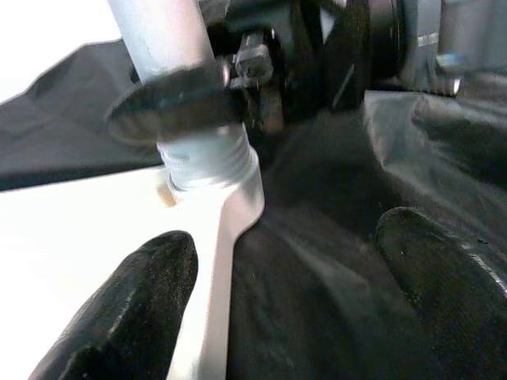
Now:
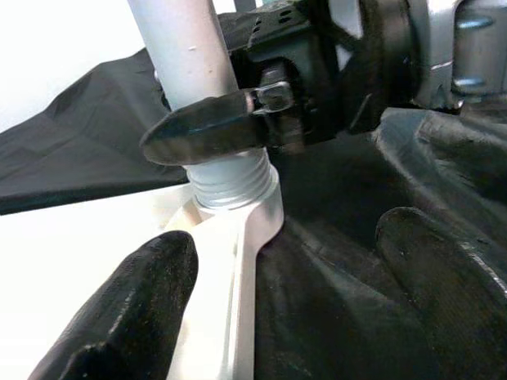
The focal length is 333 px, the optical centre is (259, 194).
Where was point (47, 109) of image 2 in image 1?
[27, 90]
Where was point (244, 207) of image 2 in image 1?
[222, 190]
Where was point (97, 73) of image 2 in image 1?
[81, 54]
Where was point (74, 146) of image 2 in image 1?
[54, 128]
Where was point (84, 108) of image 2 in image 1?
[66, 90]
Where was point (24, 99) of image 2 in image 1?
[4, 80]
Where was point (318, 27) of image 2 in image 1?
out of view
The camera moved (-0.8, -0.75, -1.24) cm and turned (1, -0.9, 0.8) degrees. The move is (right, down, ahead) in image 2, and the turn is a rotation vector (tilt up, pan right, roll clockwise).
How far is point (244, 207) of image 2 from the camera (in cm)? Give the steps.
In image 1: (222, 190)
Lens distortion: small
Without the rotation = (222, 190) rotated by (-1, 0.9, -0.8) degrees = (227, 196)
Disparity in x = 227 − 244 = -17 px
Pixels from centre = 227 − 259 = -32 px
Depth = (focal length × move right − pixels from centre × move ahead) ÷ disparity = (333 × (-0.8) − (-32) × (-1.24)) ÷ (-17) = (-266.4 − 39.68) ÷ (-17) = -306.08 ÷ (-17) = 18.0 cm
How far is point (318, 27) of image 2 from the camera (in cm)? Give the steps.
In image 1: out of view, so can't triangulate
Depth ≈ 12.5 cm
